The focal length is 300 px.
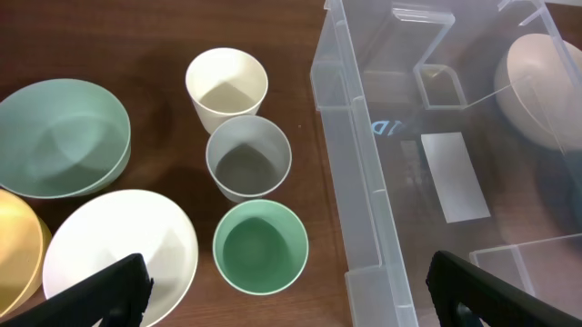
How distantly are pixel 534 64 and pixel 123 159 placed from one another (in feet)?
1.573

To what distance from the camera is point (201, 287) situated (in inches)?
11.66

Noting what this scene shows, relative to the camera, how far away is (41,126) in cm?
30.3

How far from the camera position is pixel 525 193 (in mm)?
425

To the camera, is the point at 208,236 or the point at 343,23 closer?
the point at 343,23

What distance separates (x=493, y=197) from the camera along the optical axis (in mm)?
412

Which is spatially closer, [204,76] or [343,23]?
[343,23]

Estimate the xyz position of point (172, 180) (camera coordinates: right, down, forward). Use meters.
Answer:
(-0.133, 0.018, 0.325)

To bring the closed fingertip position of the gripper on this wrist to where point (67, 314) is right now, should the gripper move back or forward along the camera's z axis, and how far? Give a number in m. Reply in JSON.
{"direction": "back", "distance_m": 0.033}

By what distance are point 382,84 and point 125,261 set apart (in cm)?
42.0

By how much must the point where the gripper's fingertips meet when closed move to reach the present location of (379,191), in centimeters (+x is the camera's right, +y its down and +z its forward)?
(6.7, -1.3, 12.9)

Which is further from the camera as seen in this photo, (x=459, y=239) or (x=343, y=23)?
(x=459, y=239)

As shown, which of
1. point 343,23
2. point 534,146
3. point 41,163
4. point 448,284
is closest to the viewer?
point 448,284

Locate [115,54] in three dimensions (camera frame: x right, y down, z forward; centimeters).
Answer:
(-21.8, -13.6, 36.0)

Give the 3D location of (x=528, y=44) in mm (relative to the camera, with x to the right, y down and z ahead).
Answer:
(292, -149, 361)

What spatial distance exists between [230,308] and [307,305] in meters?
0.081

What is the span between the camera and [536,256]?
1.298ft

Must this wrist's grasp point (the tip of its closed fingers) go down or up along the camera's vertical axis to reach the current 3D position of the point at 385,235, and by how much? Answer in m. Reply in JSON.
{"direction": "down", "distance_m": 0.020}

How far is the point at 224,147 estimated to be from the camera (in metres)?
0.311

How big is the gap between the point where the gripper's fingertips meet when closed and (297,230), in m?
0.167

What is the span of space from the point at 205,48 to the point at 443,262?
0.390 m

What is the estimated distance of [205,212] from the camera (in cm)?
32.2

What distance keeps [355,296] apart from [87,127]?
0.344 metres

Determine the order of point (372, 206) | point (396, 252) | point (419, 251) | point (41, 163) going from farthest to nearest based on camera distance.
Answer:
point (419, 251) → point (41, 163) → point (372, 206) → point (396, 252)

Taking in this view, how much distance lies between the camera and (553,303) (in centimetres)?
37.7

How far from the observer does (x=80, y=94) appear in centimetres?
30.1

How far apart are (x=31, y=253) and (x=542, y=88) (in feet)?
1.883
